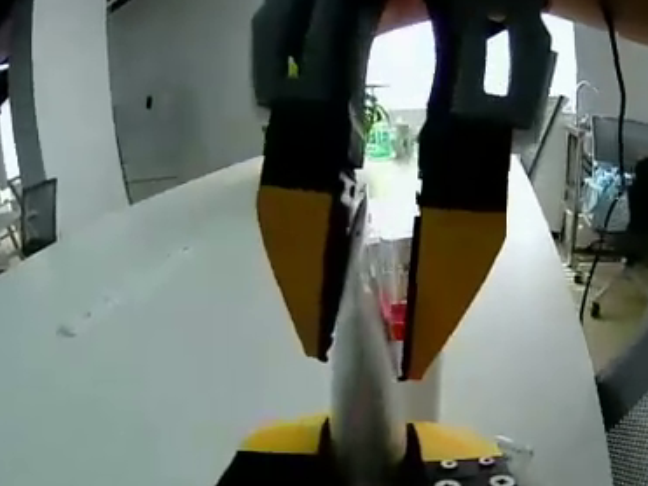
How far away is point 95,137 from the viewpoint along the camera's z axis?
8.170 feet

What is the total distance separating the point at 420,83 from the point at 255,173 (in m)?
1.561

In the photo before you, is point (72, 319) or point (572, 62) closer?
point (72, 319)

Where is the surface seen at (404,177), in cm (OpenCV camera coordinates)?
(21.1, -17.6, 95.6)

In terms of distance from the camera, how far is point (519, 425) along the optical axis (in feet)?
0.681

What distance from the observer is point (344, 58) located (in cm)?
9.0

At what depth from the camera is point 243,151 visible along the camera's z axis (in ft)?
9.777

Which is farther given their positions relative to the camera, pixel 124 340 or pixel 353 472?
pixel 124 340

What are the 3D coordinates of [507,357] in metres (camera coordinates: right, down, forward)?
(0.154, 0.098, 0.274)

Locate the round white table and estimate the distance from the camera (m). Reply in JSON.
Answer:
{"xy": [70, 395], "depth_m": 0.288}

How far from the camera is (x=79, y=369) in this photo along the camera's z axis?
0.329m

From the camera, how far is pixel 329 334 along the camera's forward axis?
4.00 inches

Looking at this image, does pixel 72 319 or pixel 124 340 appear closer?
pixel 124 340

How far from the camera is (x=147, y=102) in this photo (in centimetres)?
317.1

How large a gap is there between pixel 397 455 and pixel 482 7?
12.5 centimetres

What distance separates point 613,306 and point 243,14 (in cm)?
330.1

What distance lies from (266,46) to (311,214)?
0.050m

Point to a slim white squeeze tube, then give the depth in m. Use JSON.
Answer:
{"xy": [364, 404], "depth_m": 0.089}

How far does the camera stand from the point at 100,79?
8.012ft
